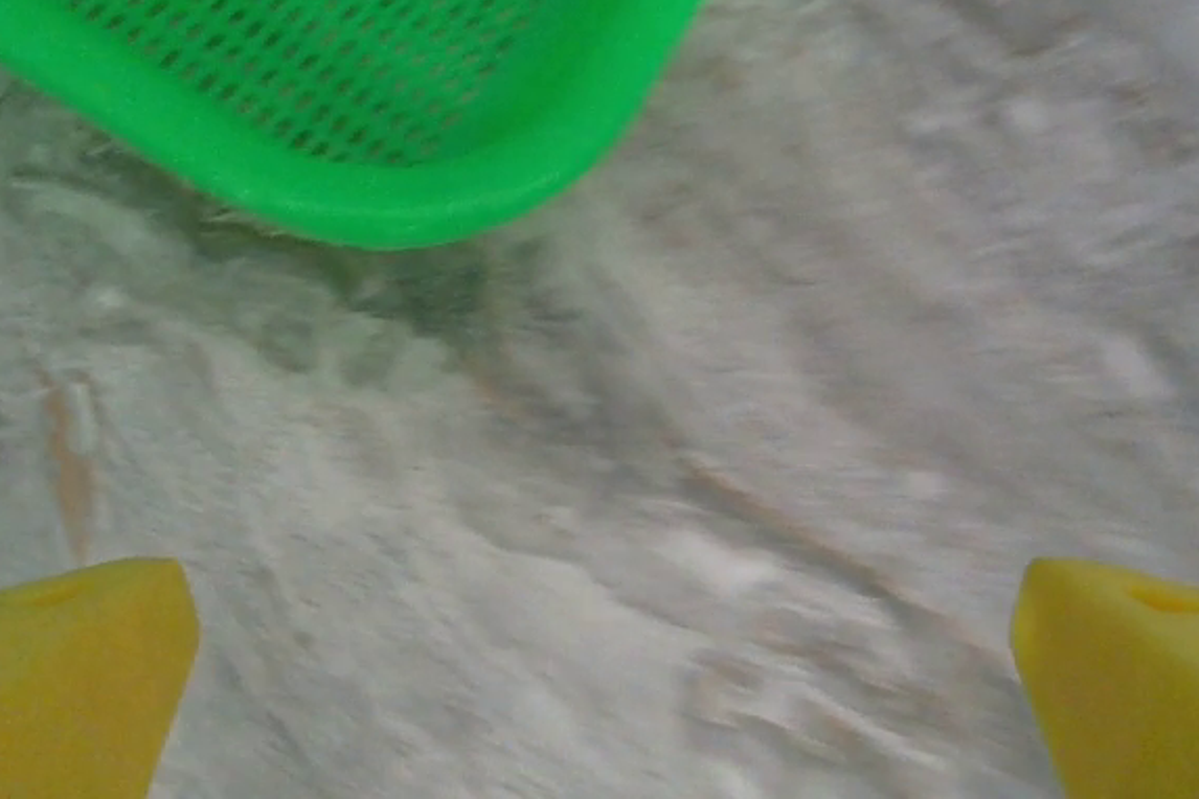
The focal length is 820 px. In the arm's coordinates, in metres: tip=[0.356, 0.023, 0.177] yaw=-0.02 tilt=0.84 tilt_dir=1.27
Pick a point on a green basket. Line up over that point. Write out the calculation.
Green basket: pixel (377, 15)
Spot straight below the gripper: (444, 604)
Offset right in the image ≈ -0.035 m
Offset up in the image ≈ 0.182 m
Image right, in the arm's axes = (cos(yaw), sin(yaw)) = (cos(-0.02), sin(-0.02)) = (1.000, -0.020)
Image up, in the arm's axes = (-sin(yaw), cos(yaw)) = (0.020, 1.000)
Move = offset right · image right + offset up · image up = -0.035 · (1.000, -0.020) + 0.182 · (0.020, 1.000) = (-0.031, 0.183) m
Goal = tip + move = (0.356, 0.023) + (-0.031, 0.183) = (0.325, 0.206) m
Distance to move = √((-0.031)² + 0.183²) = 0.186 m
Lined up to begin with (within 0.02 m)? 0.186 ≥ 0.02, so no
